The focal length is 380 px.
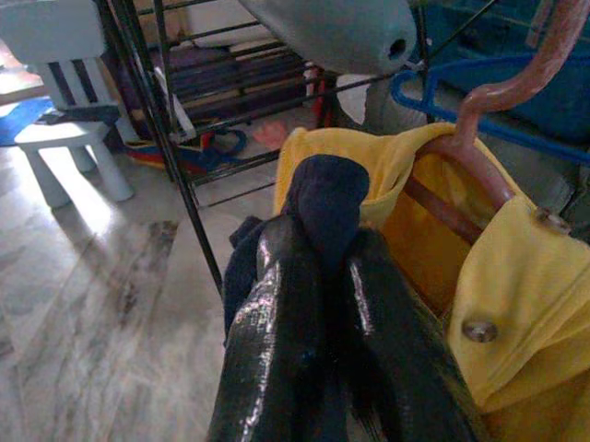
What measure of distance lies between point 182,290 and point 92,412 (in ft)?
1.081

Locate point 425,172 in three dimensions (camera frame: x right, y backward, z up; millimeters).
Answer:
(54, -160, 20)

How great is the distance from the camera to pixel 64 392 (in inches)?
32.52

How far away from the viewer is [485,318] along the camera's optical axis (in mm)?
119

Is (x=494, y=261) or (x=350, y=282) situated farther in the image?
(x=494, y=261)

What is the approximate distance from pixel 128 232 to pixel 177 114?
2.205 ft

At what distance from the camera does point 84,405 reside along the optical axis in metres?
0.802

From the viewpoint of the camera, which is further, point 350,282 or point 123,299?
point 123,299

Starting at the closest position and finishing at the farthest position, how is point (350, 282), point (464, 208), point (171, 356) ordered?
point (350, 282) < point (464, 208) < point (171, 356)

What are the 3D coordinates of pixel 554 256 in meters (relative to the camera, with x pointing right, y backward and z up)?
(0.081, -0.119, -0.011)

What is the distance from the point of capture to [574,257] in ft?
0.382

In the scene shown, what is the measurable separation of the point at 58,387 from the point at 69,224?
0.594 metres

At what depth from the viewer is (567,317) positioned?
0.371 feet

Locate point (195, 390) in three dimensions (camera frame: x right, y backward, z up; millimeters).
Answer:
(-220, -802, -366)

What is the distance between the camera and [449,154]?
144 millimetres

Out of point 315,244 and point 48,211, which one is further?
point 48,211

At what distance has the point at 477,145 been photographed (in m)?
0.141

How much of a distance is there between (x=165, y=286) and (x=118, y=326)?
14.7cm

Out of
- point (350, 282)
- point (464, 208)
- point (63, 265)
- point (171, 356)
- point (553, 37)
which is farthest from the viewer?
point (63, 265)

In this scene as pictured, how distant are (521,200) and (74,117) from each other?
142.6 centimetres

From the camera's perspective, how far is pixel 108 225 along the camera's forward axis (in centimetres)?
122.6

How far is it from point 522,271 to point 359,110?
103.8cm

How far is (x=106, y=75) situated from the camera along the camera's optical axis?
1267mm
